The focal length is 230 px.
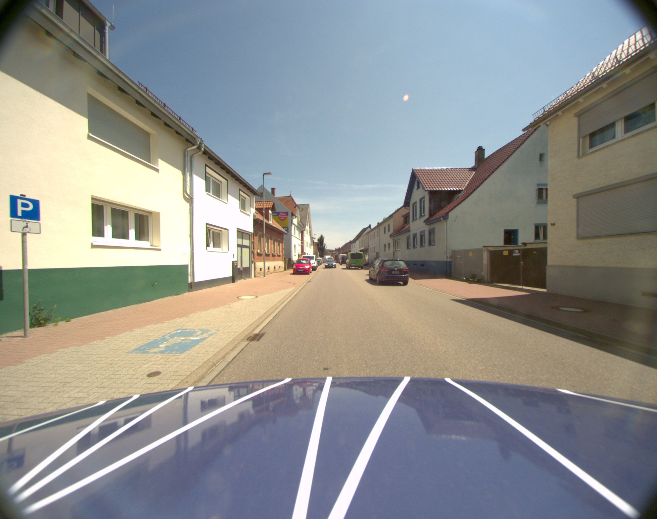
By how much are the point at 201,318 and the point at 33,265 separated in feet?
11.2

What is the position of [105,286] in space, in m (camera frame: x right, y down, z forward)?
(-6.07, 0.66, 6.25)

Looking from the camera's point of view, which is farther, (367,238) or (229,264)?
(367,238)

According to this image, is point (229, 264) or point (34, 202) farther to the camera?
point (229, 264)

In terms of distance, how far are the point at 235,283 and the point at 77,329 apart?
871cm

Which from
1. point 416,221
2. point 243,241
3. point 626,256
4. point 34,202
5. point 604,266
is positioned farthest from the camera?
point 416,221

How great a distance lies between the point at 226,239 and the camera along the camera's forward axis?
42.9 feet

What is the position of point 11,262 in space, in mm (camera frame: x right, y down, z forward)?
(-6195, 8, 4493)

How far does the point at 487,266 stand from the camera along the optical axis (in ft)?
41.0

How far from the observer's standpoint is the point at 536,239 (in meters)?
18.4

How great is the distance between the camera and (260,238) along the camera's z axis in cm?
1959

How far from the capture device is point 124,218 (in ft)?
24.6

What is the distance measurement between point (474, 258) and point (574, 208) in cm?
607

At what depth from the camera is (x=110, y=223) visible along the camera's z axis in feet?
23.5

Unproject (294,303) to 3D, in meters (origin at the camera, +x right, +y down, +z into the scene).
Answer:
(-1.32, 1.59, 8.76)

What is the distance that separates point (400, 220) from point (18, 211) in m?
30.6

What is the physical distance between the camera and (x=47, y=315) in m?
4.99

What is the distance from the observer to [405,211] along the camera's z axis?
100ft

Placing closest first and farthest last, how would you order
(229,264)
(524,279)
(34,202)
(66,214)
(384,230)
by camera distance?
(34,202)
(66,214)
(524,279)
(229,264)
(384,230)

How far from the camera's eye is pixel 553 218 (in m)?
8.61

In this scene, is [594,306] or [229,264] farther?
[229,264]

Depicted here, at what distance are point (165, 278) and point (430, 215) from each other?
18.6 m

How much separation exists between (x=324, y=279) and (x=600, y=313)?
13894mm
